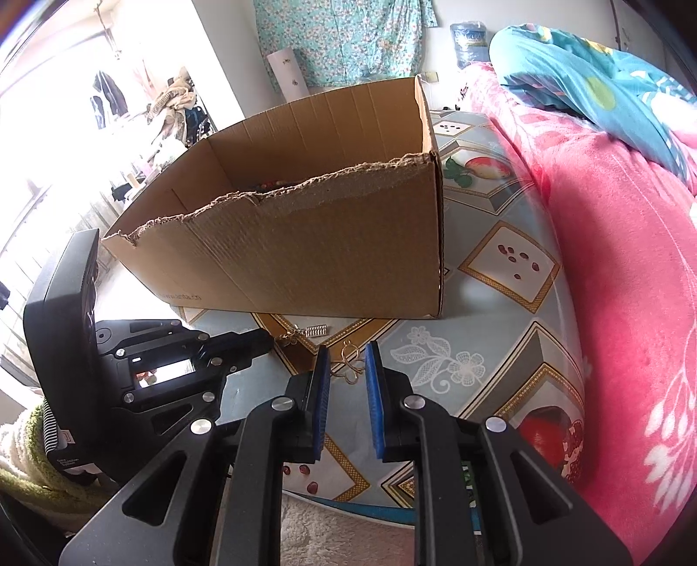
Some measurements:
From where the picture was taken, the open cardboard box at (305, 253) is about 14.1 cm away.
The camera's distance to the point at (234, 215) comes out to 12.4 cm.
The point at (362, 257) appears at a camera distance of 13.5 cm.
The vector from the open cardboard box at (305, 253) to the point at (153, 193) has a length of 24.6 cm.
